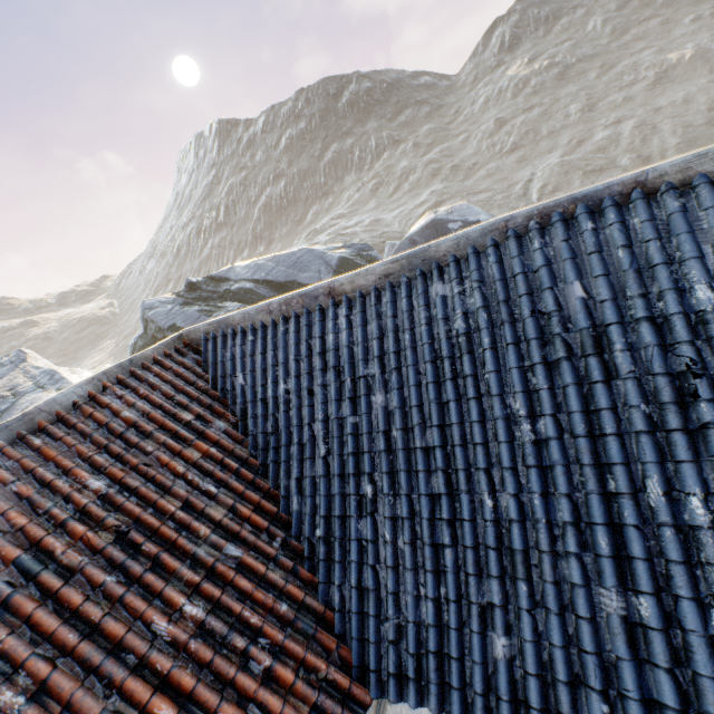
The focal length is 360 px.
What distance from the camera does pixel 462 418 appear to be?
3.19 meters

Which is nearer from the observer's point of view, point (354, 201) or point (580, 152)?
point (580, 152)

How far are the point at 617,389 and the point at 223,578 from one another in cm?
370

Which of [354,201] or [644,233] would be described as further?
[354,201]

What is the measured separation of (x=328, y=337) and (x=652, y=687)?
3.72 m

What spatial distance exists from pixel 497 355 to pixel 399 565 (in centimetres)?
206

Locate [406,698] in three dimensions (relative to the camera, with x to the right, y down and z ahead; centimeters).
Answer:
(40, 278, 290)

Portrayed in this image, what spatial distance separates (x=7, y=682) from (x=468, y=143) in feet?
247

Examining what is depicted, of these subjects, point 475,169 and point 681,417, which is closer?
point 681,417

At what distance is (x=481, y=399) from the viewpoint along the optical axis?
3.14 metres

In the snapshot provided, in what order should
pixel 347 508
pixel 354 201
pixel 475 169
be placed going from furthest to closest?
pixel 354 201
pixel 475 169
pixel 347 508

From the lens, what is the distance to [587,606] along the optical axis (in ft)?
8.05

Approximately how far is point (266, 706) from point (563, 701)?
84.5 inches

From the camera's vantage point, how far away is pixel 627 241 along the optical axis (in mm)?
2785

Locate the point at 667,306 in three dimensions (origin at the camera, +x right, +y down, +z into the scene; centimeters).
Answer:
(225, -37, 258)

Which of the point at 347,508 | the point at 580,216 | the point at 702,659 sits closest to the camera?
the point at 702,659

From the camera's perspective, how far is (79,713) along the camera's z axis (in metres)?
2.40

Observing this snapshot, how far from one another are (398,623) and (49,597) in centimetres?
281

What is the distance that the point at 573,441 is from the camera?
2730 mm

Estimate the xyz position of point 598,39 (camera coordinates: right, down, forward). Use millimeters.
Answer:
(44273, -58178, 65438)

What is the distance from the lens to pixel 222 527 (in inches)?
143

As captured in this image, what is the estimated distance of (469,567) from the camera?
9.43ft

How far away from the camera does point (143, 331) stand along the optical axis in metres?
21.5
